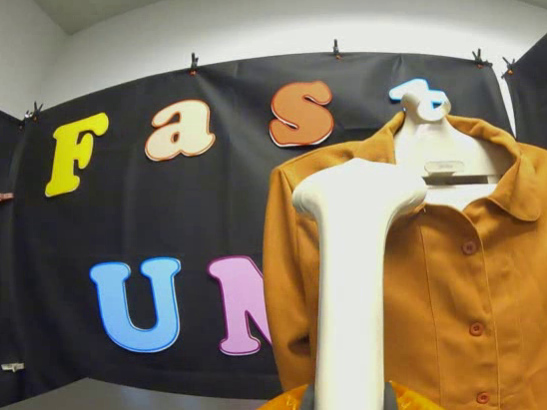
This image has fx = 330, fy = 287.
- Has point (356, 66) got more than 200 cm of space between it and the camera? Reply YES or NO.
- NO
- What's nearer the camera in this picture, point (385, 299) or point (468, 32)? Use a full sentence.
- In this photo, of point (385, 299) and point (468, 32), the one closer to the camera is point (385, 299).
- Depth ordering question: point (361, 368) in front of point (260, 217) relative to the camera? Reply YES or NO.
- YES
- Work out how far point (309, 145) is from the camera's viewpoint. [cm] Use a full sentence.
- The z-distance from the camera to point (309, 145) is 94.7 cm.
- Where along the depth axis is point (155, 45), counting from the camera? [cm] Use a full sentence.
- Point (155, 45) sits 115.7 cm from the camera.
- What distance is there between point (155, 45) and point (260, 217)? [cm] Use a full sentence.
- Measured point to point, point (155, 45) and point (260, 217) are 98.3 cm apart.
